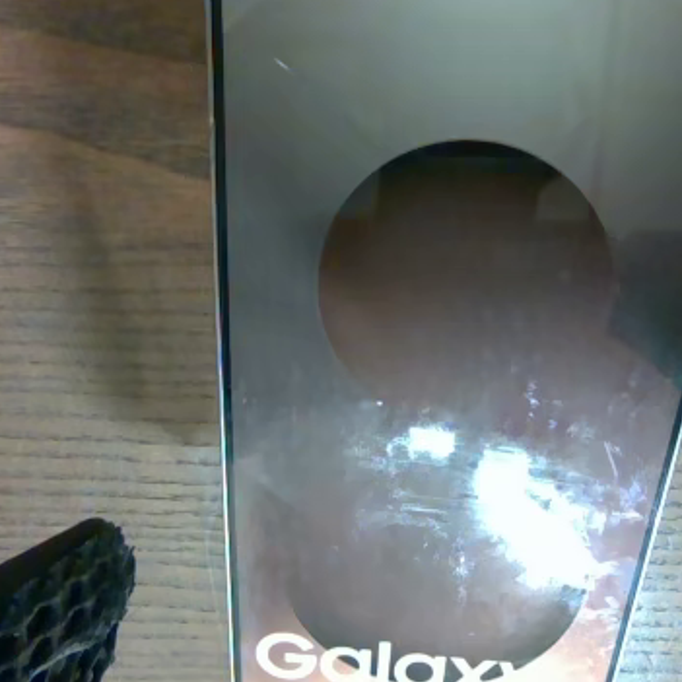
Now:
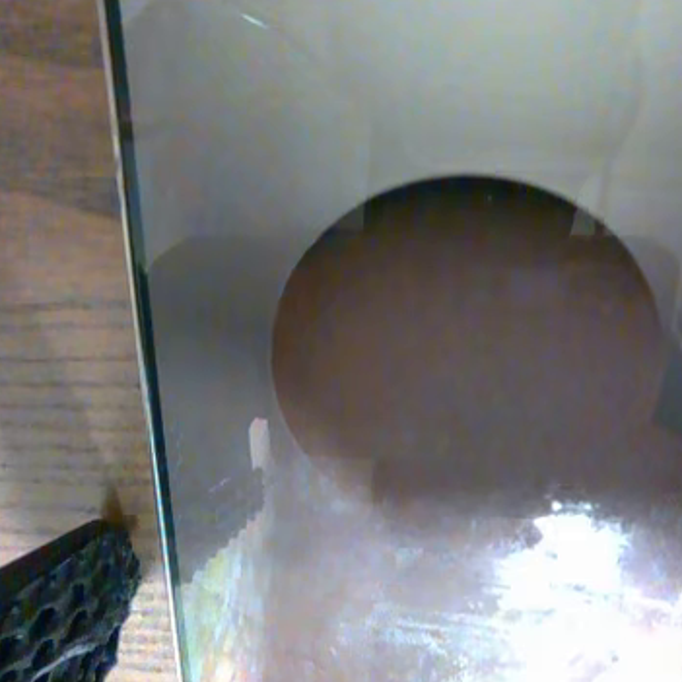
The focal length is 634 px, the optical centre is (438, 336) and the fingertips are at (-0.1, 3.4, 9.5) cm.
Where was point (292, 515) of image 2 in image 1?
[326, 415]
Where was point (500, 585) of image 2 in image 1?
[490, 474]
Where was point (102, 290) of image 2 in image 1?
[182, 234]
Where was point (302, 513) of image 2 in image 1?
[334, 413]
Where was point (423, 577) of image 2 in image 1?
[429, 467]
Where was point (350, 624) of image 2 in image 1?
[368, 510]
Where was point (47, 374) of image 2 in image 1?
[133, 303]
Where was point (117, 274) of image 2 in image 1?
[196, 223]
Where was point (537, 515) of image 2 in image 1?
[519, 414]
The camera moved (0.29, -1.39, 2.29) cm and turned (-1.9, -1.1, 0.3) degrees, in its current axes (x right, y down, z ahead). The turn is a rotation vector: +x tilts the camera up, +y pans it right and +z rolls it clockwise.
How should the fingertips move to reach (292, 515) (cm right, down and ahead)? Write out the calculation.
In image 1: (326, 415)
Lens distortion: small
Corrected for the turn = (326, 415) rotated by (1.9, 1.1, -0.3) degrees = (339, 394)
Parallax in y = 394 - 515 = -121 px
Pixels from centre = 394 - 336 = 58 px
Depth = (focal length * move down - pixels from centre * move ahead) / parallax = (634 * (-1.39) - 58 * 2.29) / (-121) = (-881.26 - 132.82) / (-121) = -1014.08 / (-121) = 8.4 cm
Right of the camera = (x - centre x) * depth / focal length = (292 - 438) * 8.4 / 634 = -1.9 cm
Down from the camera = (y - centre y) * depth / focal length = (515 - 336) * 8.4 / 634 = 2.4 cm
From the fingertips = (right, down, depth) - fingertips = (-1.9, 2.4, 8.4) - (-0.1, 3.4, 9.5) = (-1.8, -1.0, -1.1) cm
If I closed now, would that point be between the fingertips? maybe
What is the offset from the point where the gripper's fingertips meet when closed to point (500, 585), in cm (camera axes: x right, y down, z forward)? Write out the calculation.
In image 1: (490, 474)
Lens distortion: small
Corrected for the turn = (490, 474) rotated by (1.9, 1.1, -0.3) degrees = (503, 452)
Parallax in y = 452 - 585 = -133 px
Pixels from centre = 452 - 336 = 116 px
Depth = (focal length * move down - pixels from centre * move ahead) / parallax = (634 * (-1.39) - 116 * 2.29) / (-133) = (-881.26 - 265.64) / (-133) = -1146.9 / (-133) = 8.6 cm
Right of the camera = (x - centre x) * depth / focal length = (500 - 438) * 8.6 / 634 = 0.8 cm
Down from the camera = (y - centre y) * depth / focal length = (585 - 336) * 8.6 / 634 = 3.4 cm
From the fingertips = (right, down, depth) - fingertips = (0.8, 3.4, 8.6) - (-0.1, 3.4, 9.5) = (0.9, 0.0, -0.9) cm
If I closed now, would that point be between the fingertips? yes
